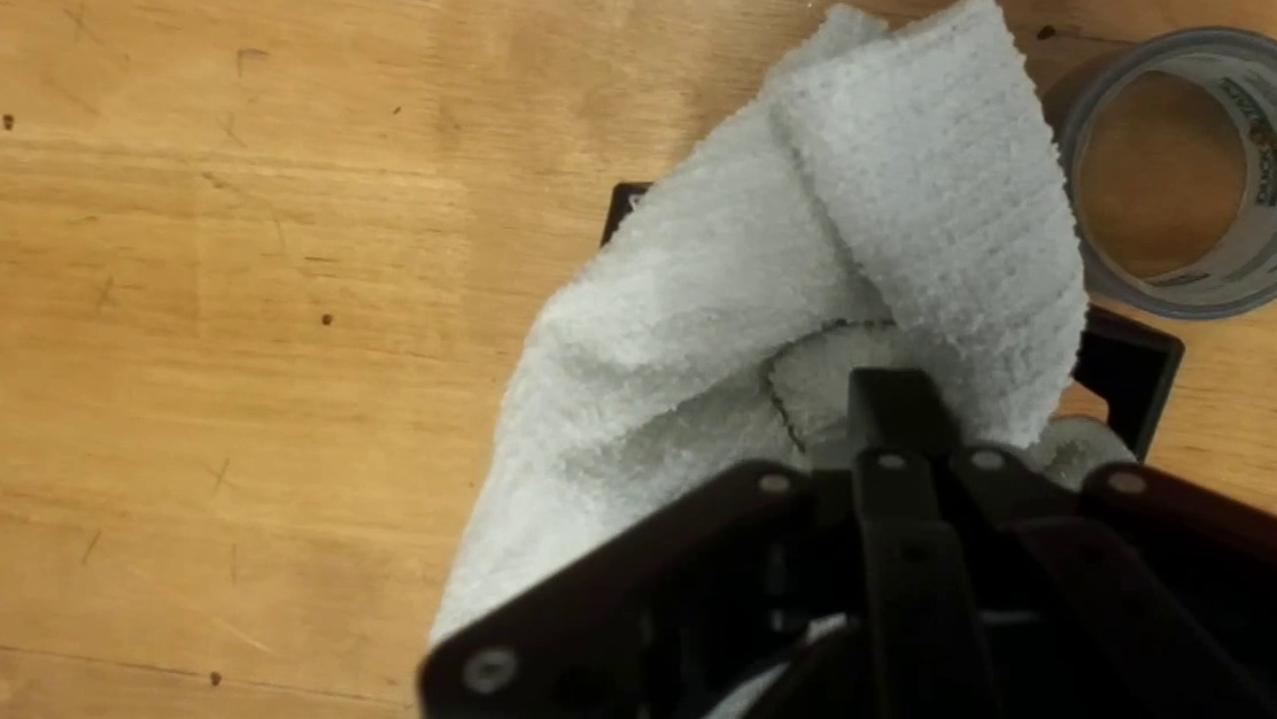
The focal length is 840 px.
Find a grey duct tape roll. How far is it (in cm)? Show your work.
Position in the image: (1272, 94)
Endpoints: (1176, 33), (1245, 310)
Size in pixels = √((1245 − 1176)² + (310 − 33)²) = 285 px
True size ≈ 9.1 cm
Distance from the camera = focal length × true size ÷ size in pixels = 840 × 9.1 ÷ 285 = 26.8 cm
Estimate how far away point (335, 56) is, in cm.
31.8
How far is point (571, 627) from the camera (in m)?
0.091
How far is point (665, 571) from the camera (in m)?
0.100
